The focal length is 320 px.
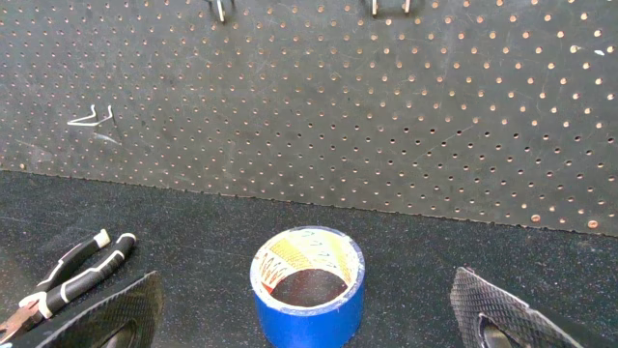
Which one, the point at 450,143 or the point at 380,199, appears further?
the point at 380,199

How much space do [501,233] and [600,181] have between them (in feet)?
0.325

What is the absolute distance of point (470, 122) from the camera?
30.9 centimetres

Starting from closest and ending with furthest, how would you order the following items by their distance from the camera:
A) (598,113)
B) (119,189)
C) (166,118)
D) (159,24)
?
(598,113) < (159,24) < (166,118) < (119,189)

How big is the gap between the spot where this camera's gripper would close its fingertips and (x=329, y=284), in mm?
203

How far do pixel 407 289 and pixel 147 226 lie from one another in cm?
30.1

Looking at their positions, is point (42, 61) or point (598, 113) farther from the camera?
point (42, 61)

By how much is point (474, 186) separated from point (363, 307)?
17.9 cm

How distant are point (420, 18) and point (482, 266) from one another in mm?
236

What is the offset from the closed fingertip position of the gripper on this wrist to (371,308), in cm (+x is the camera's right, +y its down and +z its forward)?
(5.3, 8.0, 16.6)

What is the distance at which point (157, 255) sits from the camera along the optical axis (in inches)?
13.17

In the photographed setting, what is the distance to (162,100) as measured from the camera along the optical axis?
38.8cm

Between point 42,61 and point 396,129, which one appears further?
point 42,61

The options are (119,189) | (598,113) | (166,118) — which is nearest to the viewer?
(598,113)

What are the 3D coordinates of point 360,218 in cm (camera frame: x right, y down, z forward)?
(6.2, 4.9, 37.0)

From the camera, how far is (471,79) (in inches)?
11.52

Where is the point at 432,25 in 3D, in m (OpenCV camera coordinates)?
(0.112, -0.136, 0.282)

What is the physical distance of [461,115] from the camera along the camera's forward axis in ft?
1.012

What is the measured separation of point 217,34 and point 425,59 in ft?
0.701

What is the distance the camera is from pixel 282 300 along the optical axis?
0.912 ft

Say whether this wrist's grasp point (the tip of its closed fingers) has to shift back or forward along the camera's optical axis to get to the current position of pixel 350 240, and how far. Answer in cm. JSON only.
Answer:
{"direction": "forward", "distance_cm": 16.9}

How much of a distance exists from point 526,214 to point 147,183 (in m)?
0.482

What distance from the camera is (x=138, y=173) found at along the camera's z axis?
1.484 feet

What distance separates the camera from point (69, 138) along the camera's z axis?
0.457m

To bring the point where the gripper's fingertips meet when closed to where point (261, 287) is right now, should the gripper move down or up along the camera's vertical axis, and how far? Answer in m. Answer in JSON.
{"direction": "down", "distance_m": 0.051}

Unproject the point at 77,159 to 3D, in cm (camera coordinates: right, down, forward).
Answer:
(-34.5, -2.6, 47.1)

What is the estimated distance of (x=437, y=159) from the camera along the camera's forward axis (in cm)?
33.3
